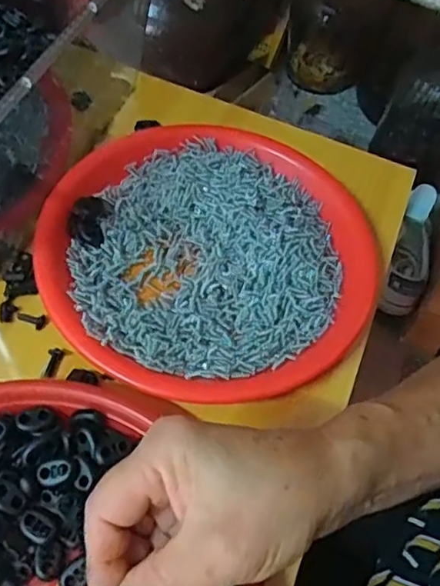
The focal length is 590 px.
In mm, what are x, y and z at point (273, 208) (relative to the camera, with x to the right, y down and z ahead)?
(38, -61, 424)

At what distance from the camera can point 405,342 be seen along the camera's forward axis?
103.2 centimetres

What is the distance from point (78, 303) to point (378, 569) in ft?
0.829

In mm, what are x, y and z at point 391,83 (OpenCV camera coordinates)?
(367, -450, 1262)

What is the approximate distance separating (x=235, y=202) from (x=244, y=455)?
0.225 metres

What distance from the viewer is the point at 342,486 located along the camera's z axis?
0.819ft

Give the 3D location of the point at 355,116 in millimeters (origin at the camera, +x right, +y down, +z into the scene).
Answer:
(294, -383, 1276)

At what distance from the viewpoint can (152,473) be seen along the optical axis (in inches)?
9.40

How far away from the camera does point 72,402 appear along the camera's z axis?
1.106 ft

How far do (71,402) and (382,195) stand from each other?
33.6 centimetres

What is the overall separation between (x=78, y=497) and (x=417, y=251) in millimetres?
803

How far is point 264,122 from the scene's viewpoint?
20.54 inches

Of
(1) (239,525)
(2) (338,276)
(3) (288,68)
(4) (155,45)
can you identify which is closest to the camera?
(1) (239,525)

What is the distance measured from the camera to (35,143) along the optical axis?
0.432m

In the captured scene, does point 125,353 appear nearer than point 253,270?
Yes

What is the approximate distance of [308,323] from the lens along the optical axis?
0.392 metres

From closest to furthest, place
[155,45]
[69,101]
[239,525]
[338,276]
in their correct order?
[239,525], [338,276], [69,101], [155,45]

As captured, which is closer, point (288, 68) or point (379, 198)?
point (379, 198)

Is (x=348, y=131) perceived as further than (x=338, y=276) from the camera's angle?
Yes

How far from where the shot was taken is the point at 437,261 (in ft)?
3.373

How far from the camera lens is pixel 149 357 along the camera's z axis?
36.2cm

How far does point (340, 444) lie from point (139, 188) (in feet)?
0.859

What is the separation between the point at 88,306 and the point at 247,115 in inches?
9.65
